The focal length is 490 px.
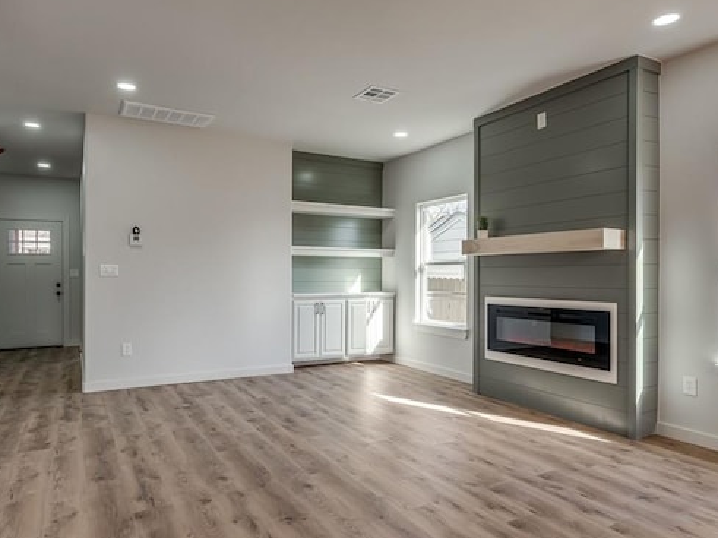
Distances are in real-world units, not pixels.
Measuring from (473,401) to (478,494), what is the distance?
2.04 m

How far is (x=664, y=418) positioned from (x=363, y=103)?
3536 millimetres

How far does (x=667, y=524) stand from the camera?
233 cm

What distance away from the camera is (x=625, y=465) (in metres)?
3.06

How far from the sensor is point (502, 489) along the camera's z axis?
2.68 metres

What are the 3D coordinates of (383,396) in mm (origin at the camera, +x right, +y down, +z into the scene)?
(236, 1247, 4742)

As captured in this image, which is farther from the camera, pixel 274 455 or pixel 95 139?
pixel 95 139

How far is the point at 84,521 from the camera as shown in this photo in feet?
7.36

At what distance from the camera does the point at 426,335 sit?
6079 mm

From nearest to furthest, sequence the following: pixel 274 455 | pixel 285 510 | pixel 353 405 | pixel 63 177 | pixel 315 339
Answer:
1. pixel 285 510
2. pixel 274 455
3. pixel 353 405
4. pixel 315 339
5. pixel 63 177

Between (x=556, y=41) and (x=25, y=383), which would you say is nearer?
(x=556, y=41)

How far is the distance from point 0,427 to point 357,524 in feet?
10.1

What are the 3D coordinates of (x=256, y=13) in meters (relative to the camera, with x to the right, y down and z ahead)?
(-0.62, -1.52, 3.00)

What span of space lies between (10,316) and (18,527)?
6.58 m

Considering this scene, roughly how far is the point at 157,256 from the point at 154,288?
341 millimetres

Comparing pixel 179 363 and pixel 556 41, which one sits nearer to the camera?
pixel 556 41

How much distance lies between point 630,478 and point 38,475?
3.44m

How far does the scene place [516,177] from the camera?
14.9 ft

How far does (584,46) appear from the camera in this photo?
347cm

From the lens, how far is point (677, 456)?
10.6ft

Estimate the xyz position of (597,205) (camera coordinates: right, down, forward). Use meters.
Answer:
(1.82, -0.48, 3.86)

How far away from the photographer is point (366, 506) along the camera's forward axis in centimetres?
245

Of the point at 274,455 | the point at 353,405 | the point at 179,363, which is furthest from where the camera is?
the point at 179,363
